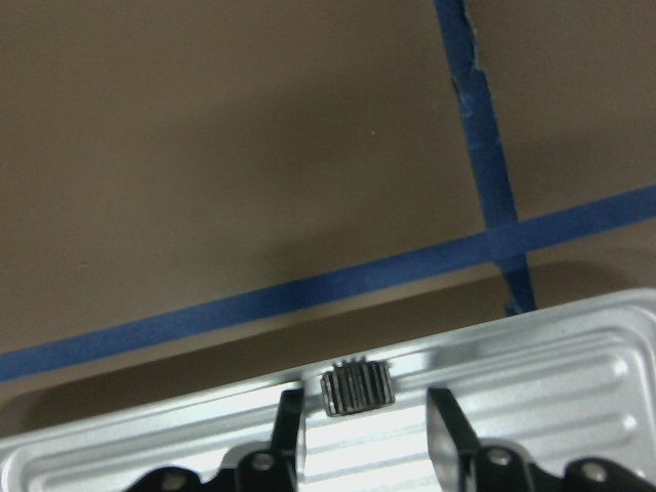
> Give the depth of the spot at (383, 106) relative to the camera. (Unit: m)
0.148 metres
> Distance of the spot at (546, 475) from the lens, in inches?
4.4 inches
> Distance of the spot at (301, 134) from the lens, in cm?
15.1 centimetres
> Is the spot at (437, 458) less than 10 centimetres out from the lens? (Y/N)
N
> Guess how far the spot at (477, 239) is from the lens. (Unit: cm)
15.2 centimetres
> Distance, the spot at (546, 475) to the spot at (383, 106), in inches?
4.3 inches
